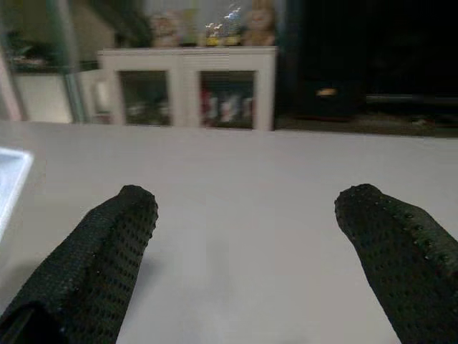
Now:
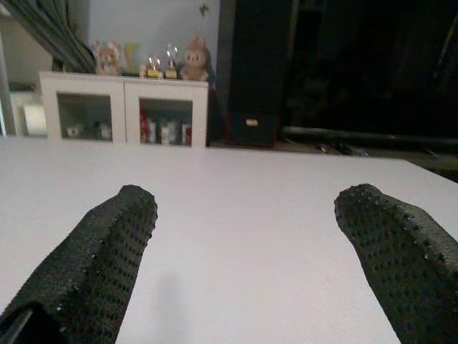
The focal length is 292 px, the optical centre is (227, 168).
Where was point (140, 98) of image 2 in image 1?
[199, 71]
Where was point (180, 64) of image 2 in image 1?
[243, 28]
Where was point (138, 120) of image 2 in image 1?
[197, 96]
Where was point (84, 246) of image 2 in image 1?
on the gripper
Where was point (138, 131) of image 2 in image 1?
[197, 108]
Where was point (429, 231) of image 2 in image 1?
on the gripper
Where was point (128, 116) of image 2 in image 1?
[187, 91]
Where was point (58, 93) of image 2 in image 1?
[119, 71]
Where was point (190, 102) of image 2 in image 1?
[253, 72]
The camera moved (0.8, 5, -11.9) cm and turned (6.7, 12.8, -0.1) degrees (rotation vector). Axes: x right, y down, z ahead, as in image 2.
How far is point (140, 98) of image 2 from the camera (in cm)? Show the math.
Same point in image 1: (199, 71)
Lens distortion: small
With the camera's turn undone = (199, 71) rotated by (-6.7, -12.8, 0.1) degrees = (133, 104)
Disparity in x = 133 - 140 = -7 px, too small to triangulate
Depth ≈ 120.3 cm
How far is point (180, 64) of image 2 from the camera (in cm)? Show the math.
Same point in image 1: (243, 28)
Lens distortion: small
With the camera's turn undone = (243, 28) rotated by (-6.7, -12.8, 0.1) degrees = (178, 67)
Disparity in y = 67 - 64 = 3 px, too small to triangulate
Depth ≈ 141.0 cm
